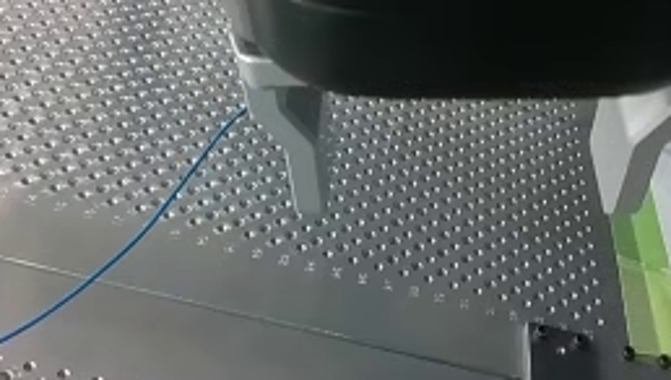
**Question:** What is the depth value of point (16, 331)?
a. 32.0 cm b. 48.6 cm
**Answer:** b

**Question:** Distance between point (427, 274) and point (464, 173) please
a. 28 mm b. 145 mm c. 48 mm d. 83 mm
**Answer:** b

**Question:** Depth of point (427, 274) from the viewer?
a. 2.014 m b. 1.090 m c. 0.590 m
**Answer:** c

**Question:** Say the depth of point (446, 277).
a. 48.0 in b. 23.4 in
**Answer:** b

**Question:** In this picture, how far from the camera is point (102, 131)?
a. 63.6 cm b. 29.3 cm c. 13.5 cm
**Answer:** a

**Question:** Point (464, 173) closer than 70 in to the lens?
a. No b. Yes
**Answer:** b

